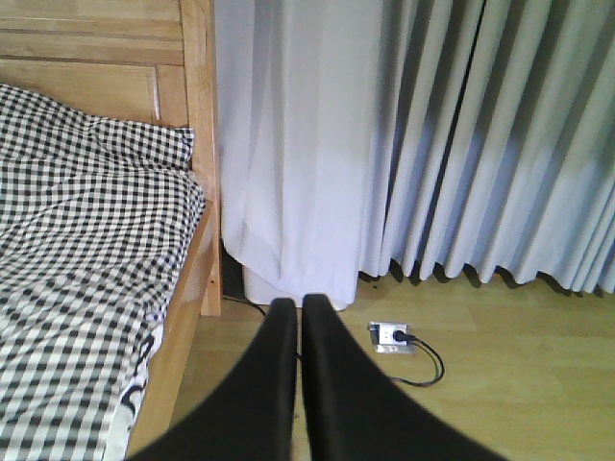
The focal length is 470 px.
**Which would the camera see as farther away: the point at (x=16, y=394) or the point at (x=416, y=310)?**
point at (x=416, y=310)

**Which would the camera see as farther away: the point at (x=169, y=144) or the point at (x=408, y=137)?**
point at (x=408, y=137)

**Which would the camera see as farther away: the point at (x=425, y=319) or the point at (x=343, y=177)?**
point at (x=425, y=319)

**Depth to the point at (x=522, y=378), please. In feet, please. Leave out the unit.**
4.3

